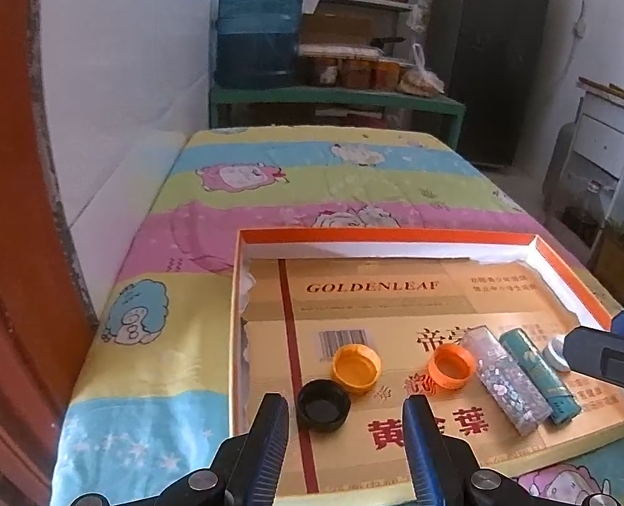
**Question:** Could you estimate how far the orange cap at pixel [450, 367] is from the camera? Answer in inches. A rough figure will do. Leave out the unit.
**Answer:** 10

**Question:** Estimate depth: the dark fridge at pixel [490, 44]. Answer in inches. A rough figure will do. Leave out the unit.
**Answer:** 74

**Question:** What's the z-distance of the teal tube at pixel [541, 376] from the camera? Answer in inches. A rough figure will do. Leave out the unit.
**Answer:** 9

